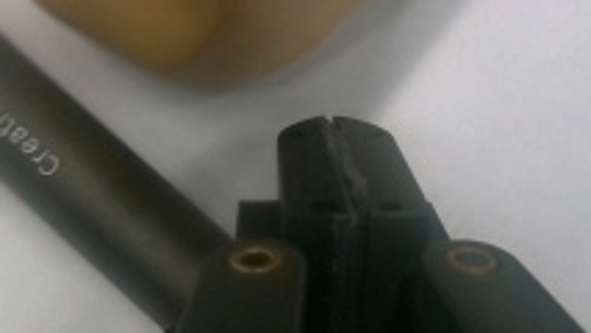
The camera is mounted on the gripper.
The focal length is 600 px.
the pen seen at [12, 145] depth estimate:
97 mm
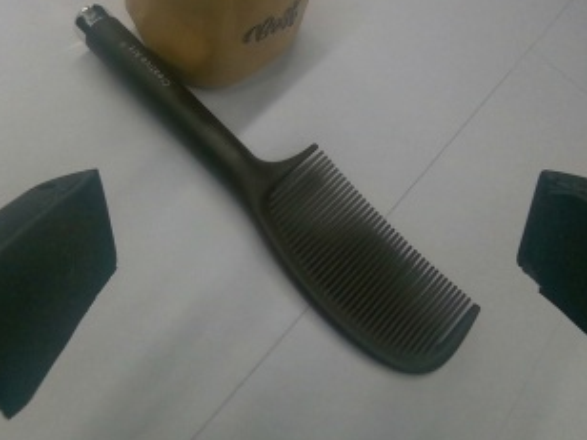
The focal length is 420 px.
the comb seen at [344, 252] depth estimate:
182 mm
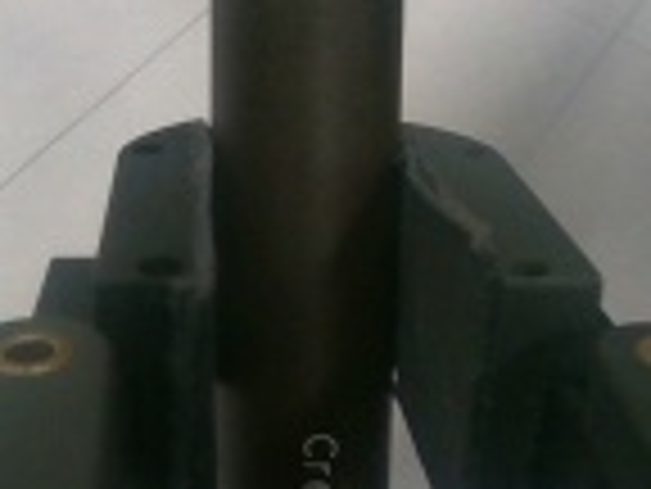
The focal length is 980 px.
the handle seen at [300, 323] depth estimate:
91 mm
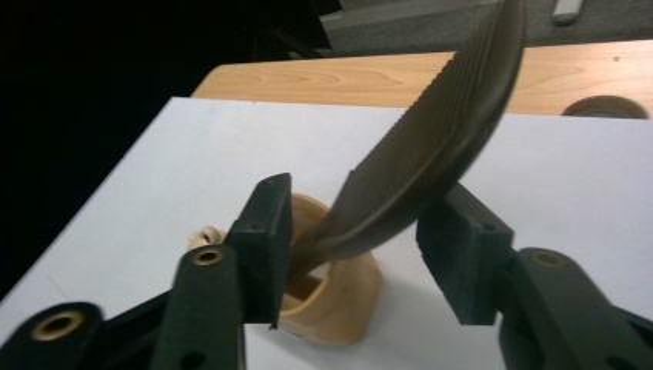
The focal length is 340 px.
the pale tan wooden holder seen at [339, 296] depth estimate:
169 mm
